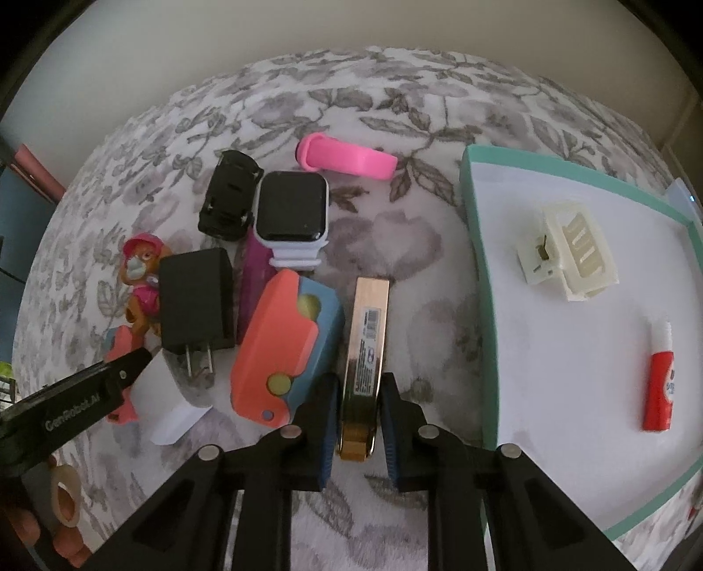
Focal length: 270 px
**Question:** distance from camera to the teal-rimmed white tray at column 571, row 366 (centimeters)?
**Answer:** 11.1 cm or so.

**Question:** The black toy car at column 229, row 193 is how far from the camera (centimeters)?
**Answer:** It's roughly 14.9 cm from the lens.

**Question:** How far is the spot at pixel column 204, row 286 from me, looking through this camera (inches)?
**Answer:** 4.9 in, roughly.

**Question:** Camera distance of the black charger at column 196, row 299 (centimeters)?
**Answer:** Its depth is about 12.1 cm.

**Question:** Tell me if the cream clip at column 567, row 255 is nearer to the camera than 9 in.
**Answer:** Yes.

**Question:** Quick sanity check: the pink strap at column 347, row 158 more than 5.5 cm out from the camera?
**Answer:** Yes.

